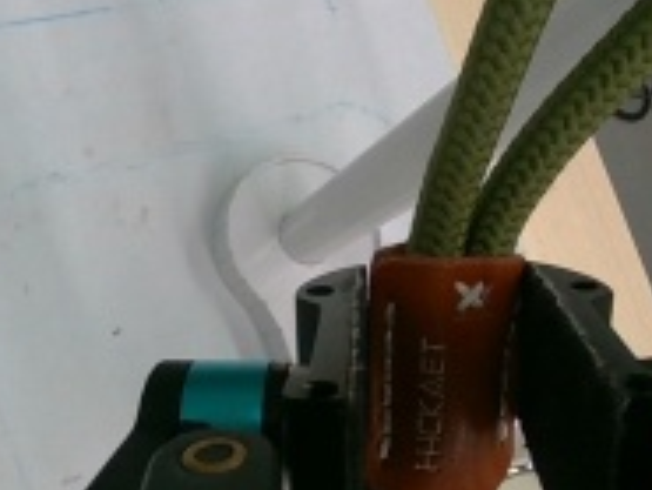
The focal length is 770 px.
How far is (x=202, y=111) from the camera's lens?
0.276 meters

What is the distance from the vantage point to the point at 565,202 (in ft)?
1.173

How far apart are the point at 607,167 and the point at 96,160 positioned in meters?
1.131

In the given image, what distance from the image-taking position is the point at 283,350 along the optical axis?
0.832 ft

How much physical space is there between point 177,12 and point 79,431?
14.9 cm

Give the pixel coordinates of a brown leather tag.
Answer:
(435, 410)

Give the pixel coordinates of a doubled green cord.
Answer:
[498,65]

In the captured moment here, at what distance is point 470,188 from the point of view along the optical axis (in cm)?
9.3

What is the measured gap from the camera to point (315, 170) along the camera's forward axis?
0.893ft

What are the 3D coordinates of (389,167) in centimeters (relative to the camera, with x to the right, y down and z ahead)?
(1.7, -2.0, 20.2)

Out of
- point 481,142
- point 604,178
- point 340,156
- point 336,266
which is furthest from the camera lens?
point 604,178

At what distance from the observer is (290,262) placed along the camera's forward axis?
260 mm

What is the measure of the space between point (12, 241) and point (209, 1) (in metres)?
0.114

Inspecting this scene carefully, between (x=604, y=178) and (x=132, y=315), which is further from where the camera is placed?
(x=604, y=178)

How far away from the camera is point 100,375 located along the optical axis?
239 mm

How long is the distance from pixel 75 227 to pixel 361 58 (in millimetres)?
131

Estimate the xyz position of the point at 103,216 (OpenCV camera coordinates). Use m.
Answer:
(-0.071, -0.009, 0.252)

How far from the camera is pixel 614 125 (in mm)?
1275

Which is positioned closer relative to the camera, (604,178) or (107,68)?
(107,68)
